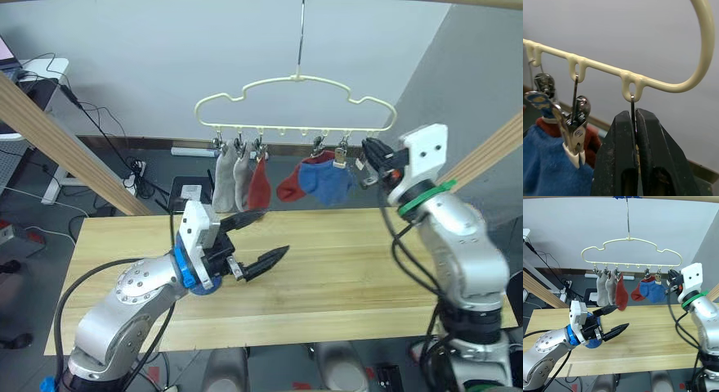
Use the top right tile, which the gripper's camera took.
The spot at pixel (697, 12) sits 0.08 metres from the camera.
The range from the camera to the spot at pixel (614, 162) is 0.06 metres.
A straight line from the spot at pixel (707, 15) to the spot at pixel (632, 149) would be 0.07 metres long.
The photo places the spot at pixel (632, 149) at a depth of 0.07 metres.
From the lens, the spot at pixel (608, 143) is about 0.07 metres away.
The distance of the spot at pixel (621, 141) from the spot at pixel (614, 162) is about 0.01 metres.
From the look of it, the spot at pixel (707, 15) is 0.08 metres from the camera.
